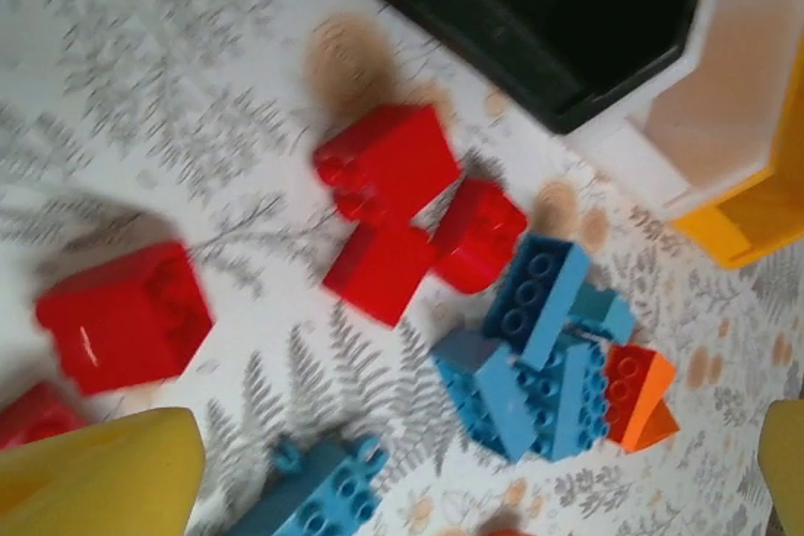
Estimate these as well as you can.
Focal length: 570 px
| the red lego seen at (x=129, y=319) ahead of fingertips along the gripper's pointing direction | 2.2 in |
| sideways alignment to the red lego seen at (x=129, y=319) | 3.7 in left |
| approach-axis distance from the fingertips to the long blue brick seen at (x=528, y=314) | 6.5 in |
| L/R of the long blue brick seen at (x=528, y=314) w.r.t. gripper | right |
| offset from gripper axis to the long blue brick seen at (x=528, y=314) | 1.0 in right, 3.6 in down |
